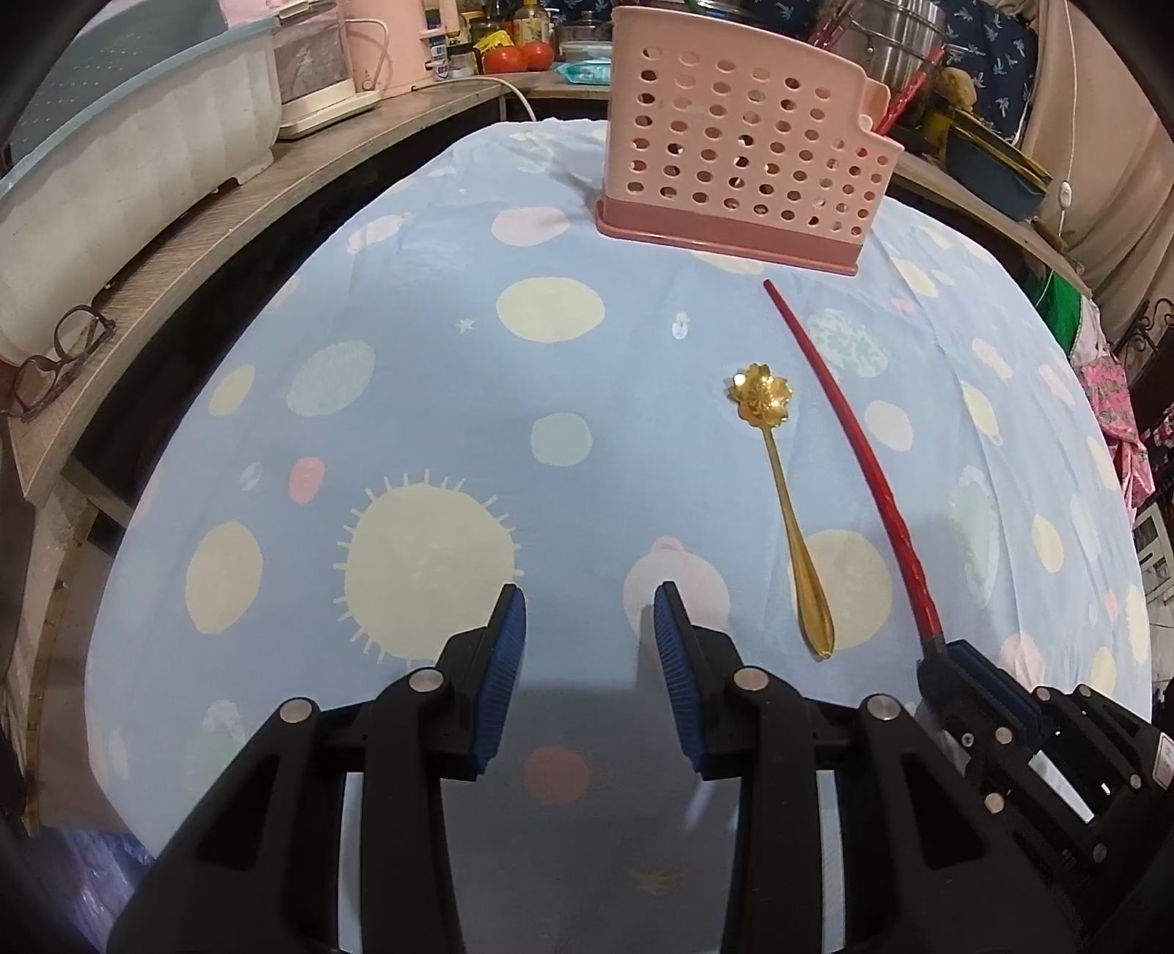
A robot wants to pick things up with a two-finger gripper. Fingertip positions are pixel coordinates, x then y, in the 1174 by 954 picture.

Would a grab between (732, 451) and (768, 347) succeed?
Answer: Yes

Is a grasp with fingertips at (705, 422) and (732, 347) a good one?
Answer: No

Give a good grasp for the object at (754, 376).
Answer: [[762, 452], [765, 354]]

